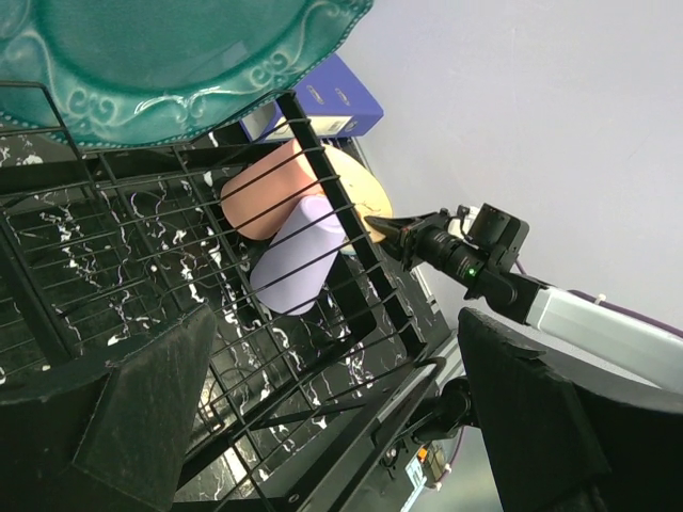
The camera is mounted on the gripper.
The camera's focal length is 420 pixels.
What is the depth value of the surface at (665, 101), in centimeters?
63.9 centimeters or so.
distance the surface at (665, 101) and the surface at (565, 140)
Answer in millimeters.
~144 millimeters
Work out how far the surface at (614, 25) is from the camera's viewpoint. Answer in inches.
25.7 inches or so.
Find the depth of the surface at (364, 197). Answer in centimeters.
It's about 72.2 centimeters away.
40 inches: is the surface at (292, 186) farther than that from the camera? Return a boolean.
False
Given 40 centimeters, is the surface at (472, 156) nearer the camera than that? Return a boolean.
False
